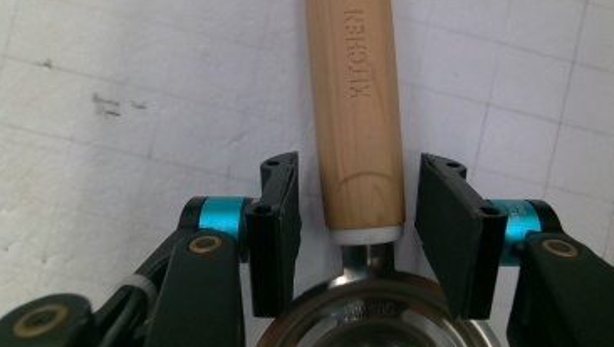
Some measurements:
**camera to the point at (237, 4) distance pls
In millimeters, please. Reply in plain English.**
The estimated depth of the point at (237, 4) from the camera is 109 millimeters.

**Of the point at (145, 59) and the point at (374, 315), is the latter farther from the camera?**
no

**quick q: the point at (81, 74) under 200 millimeters from the cam?**
yes

**Estimate how far from the lens the point at (492, 12) is. In millimeters, please. Reply in plain English.**
Along the camera's viewing axis, the point at (492, 12) is 109 millimeters out.

**Are the camera and the point at (309, 143) more than 200 millimeters apart?**
no

**Estimate the distance between the camera and the point at (544, 47). In millimeters, please. Reply in plain English.**
In camera coordinates, the point at (544, 47) has a depth of 109 millimeters.

